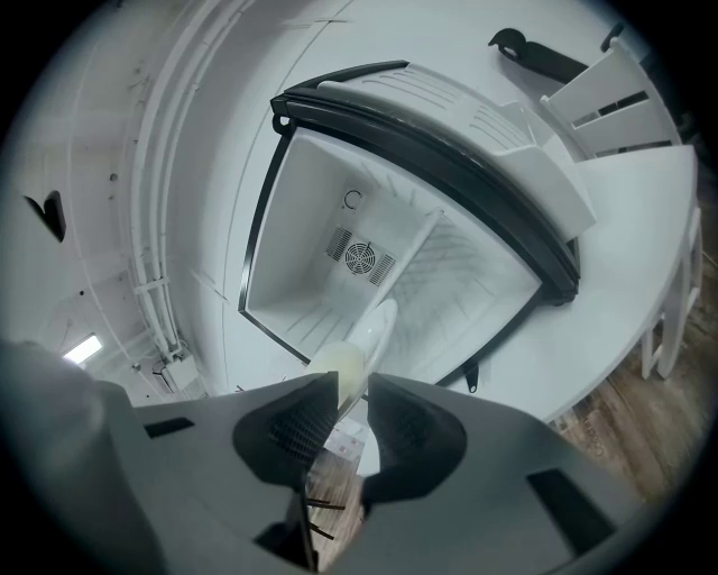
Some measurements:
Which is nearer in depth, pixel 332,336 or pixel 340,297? That's pixel 332,336.
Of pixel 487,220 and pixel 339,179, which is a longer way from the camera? pixel 339,179
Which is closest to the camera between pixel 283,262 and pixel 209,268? That would be pixel 283,262.
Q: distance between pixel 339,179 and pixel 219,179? approx 1395 mm
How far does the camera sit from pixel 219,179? That's 1010 mm.
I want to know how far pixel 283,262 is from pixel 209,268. Somewhere around 1645 mm.
